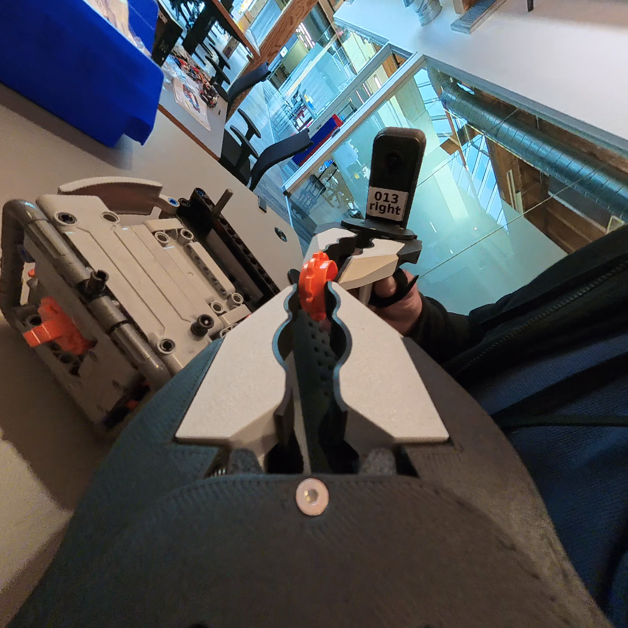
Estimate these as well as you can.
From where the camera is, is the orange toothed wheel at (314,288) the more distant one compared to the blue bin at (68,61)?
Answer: no
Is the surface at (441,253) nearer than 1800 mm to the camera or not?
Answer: no
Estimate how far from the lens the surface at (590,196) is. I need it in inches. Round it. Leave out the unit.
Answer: 87
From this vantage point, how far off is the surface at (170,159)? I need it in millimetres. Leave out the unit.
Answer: 361
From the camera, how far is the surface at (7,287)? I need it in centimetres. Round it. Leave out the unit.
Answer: 13
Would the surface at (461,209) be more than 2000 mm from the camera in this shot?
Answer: yes
